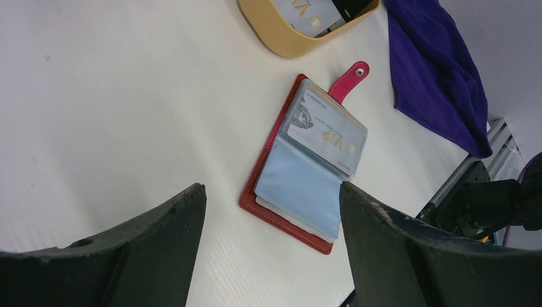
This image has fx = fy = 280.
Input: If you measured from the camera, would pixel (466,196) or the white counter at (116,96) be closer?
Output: The white counter at (116,96) is closer to the camera.
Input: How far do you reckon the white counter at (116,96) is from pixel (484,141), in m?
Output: Around 0.544 m.
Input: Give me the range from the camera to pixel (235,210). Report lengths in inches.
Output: Its depth is about 8.9 in.
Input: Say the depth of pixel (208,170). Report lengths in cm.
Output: 22.1 cm.
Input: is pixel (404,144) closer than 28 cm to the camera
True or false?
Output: False.
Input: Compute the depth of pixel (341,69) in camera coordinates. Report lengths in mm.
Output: Maybe 339 mm.
